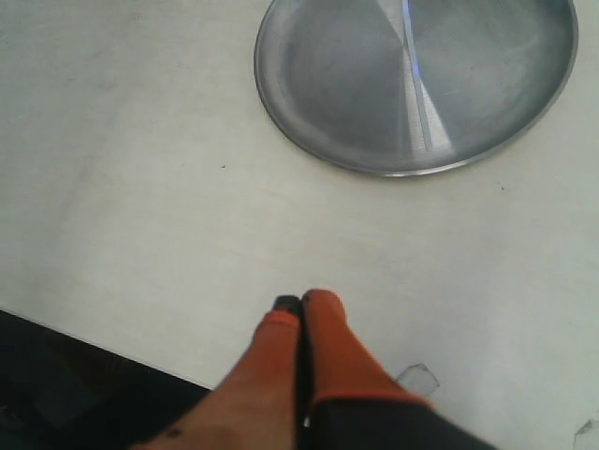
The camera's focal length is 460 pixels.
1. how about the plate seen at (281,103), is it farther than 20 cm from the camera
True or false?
True.
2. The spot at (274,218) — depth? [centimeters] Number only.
37.7
